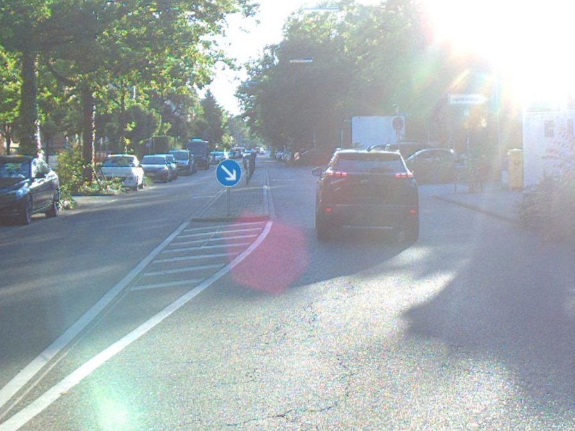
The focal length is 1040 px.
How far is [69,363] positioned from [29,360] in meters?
0.36

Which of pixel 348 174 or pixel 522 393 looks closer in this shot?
pixel 522 393

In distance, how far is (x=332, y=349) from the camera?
27.2 feet

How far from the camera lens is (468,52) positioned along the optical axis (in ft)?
153

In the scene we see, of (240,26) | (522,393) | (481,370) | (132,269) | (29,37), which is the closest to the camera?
(522,393)

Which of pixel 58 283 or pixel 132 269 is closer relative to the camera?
pixel 58 283

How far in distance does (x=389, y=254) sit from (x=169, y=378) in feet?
28.4

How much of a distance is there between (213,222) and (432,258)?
836 centimetres

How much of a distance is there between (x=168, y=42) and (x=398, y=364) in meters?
33.5

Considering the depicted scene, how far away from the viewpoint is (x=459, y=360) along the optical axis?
7.72 meters

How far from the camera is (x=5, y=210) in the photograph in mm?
23495

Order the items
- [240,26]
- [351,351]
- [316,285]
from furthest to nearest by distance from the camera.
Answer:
[240,26] > [316,285] > [351,351]

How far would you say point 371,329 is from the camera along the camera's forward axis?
912cm

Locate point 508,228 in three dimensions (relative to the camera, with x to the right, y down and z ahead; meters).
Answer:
(4.47, 0.26, 20.73)

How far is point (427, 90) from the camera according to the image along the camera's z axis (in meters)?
47.4

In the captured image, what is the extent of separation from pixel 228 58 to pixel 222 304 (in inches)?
1125

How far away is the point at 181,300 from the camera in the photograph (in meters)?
10.8

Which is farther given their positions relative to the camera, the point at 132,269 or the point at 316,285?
the point at 132,269

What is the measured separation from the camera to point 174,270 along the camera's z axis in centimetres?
1348

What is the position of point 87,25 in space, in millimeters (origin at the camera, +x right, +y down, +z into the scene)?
(-5594, -5079, 29267)

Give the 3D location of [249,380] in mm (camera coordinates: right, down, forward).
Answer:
(-256, 1074, 7193)

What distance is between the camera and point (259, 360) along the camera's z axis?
306 inches

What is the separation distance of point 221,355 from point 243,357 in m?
0.22
